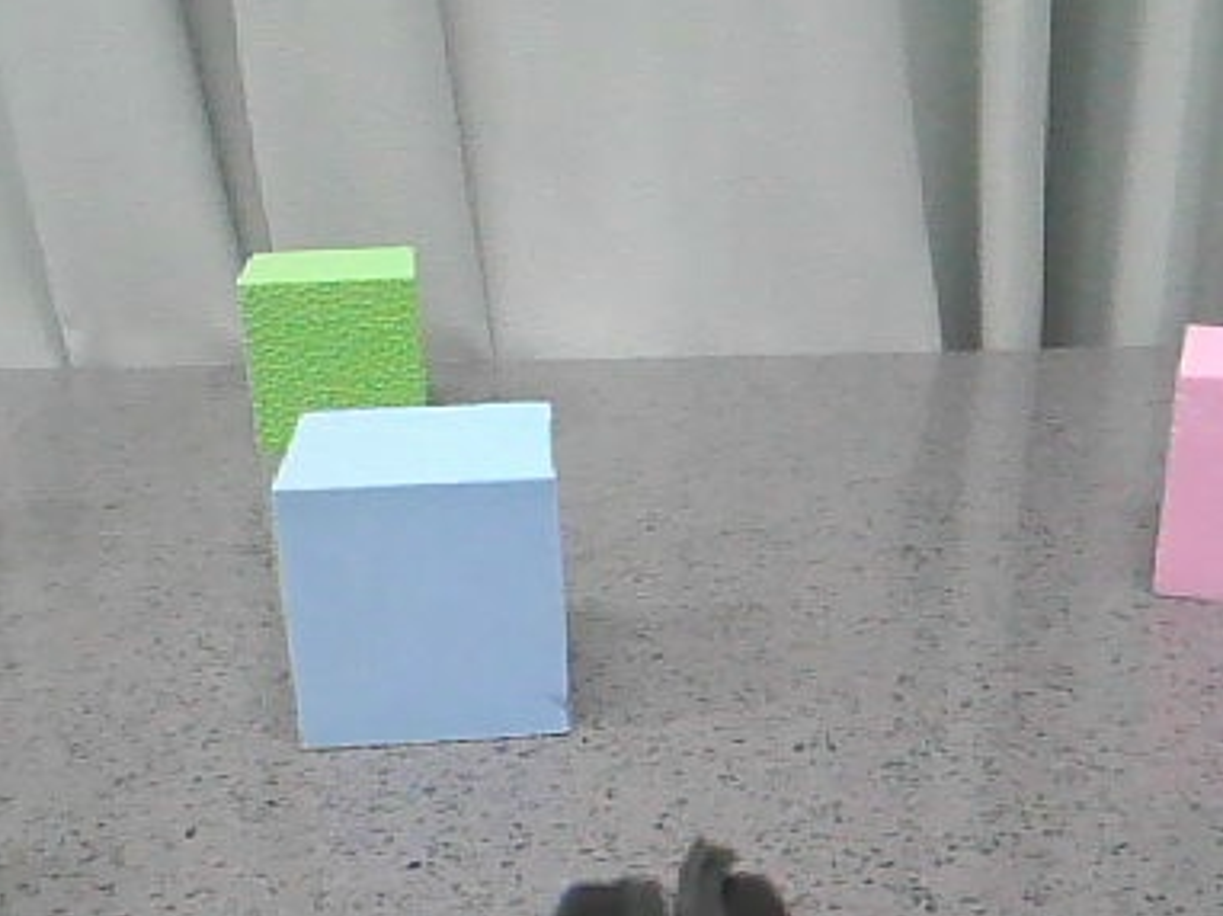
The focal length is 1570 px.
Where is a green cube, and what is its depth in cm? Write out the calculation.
Pixel: (331, 337)
Opposite edges: (246, 356), (425, 338)
Size in the image = sqrt((425 - 246)^2 + (356 - 338)^2) = 180 px
Physical size: about 6.2 cm
Depth = focal length * physical size / size in the image = 1570 * 6.2 / 180 = 54.1 cm
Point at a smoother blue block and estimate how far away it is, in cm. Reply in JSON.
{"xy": [427, 574], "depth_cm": 33.5}
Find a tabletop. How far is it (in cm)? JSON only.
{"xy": [987, 850], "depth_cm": 30.2}
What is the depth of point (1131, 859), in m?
0.30
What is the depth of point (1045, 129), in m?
0.67
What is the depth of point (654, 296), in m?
0.69
